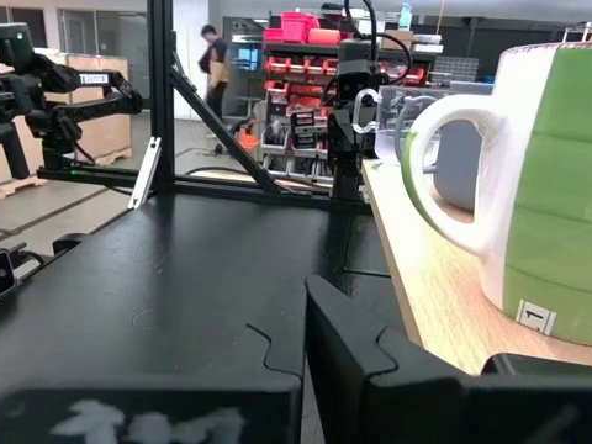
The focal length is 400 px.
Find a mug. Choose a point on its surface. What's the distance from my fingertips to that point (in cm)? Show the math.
Where the fingertips would meet: at (301, 291), depth ~ 10.9 cm
Mug: at (559, 236), depth ~ 13.6 cm
Ahead = object depth - fingertip depth = 13.6 - 10.9 = 2.7 cm
Right of the fingertips ~ 9.1 cm
Down from the fingertips ~ -1.4 cm
Distance = sqrt(ahead**2 + right**2 + down**2) = sqrt(2.7**2 + 9.1**2 + (-1.4)**2) = 9.6 cm
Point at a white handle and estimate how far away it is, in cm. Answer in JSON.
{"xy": [463, 106], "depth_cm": 15.4}
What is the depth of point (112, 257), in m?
0.563
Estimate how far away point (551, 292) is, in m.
0.145
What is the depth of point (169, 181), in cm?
82.4
